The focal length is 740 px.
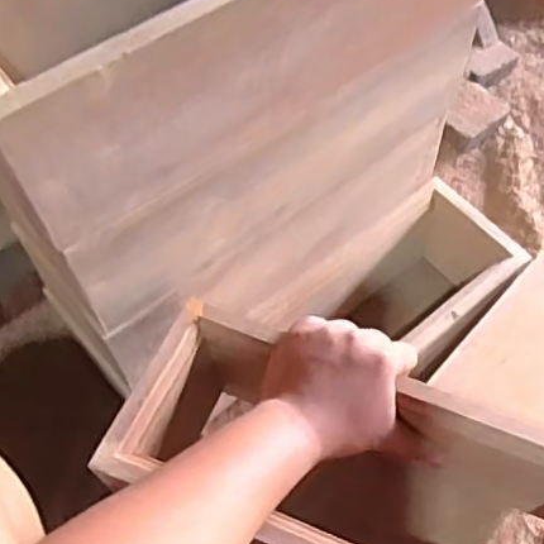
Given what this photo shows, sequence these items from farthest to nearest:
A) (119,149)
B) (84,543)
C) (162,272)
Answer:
(162,272), (119,149), (84,543)

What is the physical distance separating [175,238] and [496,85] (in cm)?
63.8

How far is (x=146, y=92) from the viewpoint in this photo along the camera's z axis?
440 mm

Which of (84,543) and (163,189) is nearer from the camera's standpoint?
(84,543)

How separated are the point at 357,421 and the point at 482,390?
21.1 centimetres

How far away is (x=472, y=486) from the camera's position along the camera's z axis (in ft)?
1.975

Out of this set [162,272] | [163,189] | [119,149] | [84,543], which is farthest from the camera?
[162,272]

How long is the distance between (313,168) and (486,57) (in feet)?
1.680

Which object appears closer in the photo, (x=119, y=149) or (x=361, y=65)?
(x=119, y=149)

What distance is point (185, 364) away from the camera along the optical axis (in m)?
0.573

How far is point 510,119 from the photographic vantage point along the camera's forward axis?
0.996 m

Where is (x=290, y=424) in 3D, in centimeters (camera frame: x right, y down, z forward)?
(1.4, 10.3, 49.8)

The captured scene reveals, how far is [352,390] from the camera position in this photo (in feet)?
1.684

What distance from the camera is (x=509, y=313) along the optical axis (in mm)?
715

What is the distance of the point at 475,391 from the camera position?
0.679 m

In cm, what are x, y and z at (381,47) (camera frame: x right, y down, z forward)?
(8.3, -16.7, 55.4)

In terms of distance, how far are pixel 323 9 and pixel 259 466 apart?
0.290 metres

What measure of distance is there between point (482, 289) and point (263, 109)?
0.337 m

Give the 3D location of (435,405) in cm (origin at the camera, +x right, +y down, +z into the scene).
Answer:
(11.8, 9.5, 51.8)

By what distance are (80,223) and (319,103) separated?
19.7cm

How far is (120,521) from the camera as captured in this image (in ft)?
1.234

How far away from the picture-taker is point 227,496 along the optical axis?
41.9 cm

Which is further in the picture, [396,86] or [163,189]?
[396,86]
